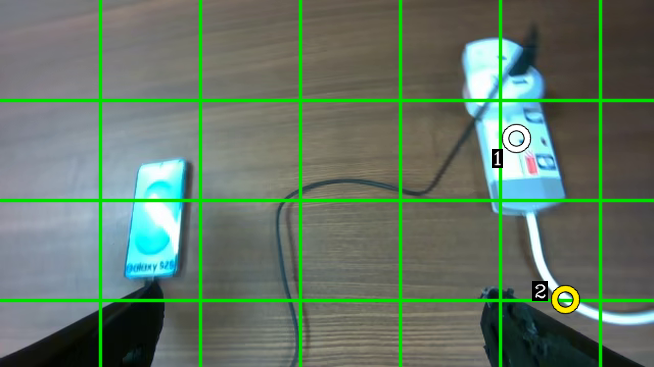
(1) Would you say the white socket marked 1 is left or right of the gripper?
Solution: right
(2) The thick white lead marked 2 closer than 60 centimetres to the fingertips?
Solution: yes
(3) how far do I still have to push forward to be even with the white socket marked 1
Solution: ~26.5 centimetres
